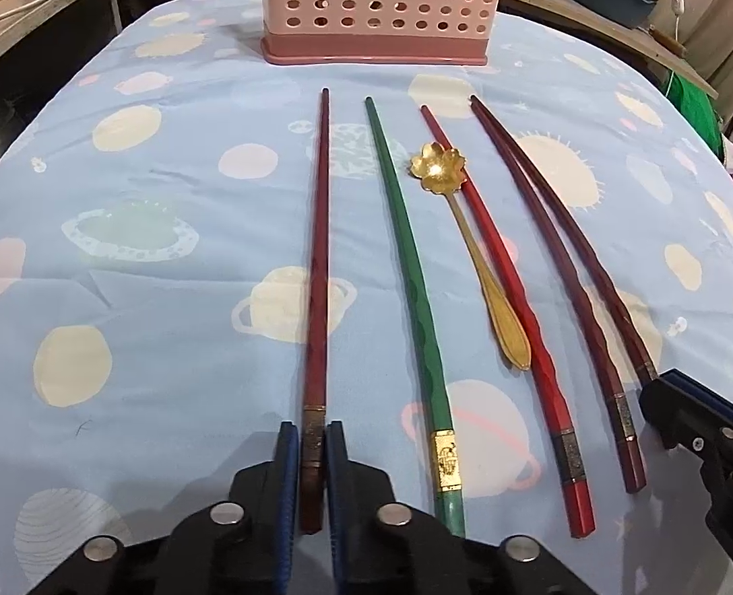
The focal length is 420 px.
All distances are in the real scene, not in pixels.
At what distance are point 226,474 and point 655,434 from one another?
0.172 meters

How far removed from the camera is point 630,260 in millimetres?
195

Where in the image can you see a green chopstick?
(411, 287)

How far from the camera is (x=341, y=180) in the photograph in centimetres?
19.3

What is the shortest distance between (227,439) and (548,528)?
11.4 cm

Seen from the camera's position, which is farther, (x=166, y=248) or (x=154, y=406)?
(x=166, y=248)

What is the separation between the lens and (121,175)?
0.593 ft

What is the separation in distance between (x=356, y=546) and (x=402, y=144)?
7.82 inches

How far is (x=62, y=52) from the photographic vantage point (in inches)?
15.27

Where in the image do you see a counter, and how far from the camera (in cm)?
(54, 266), 14.6 cm

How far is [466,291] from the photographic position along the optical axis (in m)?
0.166

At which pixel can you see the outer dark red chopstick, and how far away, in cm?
[319,266], 16.2 cm

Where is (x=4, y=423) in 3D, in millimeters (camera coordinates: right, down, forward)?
(-134, 46, 105)

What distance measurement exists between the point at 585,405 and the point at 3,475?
0.223 metres

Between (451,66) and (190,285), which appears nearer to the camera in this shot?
(190,285)

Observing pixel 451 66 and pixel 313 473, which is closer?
pixel 313 473

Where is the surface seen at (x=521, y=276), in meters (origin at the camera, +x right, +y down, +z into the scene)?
(0.069, -0.010, 0.175)

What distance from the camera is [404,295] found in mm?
161

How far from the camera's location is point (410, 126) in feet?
0.747

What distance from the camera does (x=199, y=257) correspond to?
158 millimetres

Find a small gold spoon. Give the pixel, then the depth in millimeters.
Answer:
[472, 239], 183 millimeters

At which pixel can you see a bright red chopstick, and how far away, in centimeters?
(517,286), 16.8 centimeters
